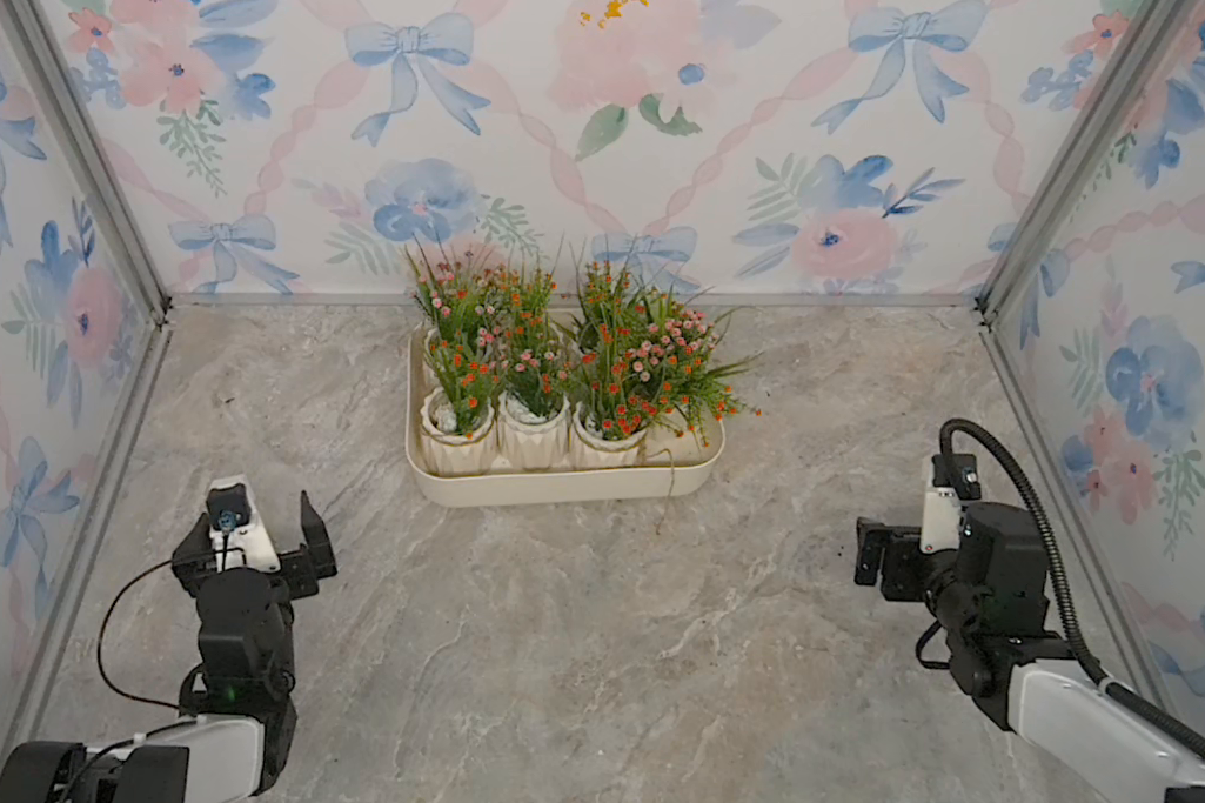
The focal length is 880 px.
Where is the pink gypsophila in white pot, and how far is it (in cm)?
(456, 298), 100.1 cm
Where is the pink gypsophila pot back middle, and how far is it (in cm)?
(536, 407), 103.1 cm
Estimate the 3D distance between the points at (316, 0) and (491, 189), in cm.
30.9
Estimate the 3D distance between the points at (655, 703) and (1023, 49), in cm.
82.1
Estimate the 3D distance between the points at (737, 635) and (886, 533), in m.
0.20
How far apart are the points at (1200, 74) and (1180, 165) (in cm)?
9.1
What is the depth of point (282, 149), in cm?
108.6
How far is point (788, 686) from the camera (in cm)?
89.4
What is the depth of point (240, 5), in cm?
94.8
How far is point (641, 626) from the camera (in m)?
0.93
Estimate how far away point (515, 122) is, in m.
1.06
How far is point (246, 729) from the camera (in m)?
0.65
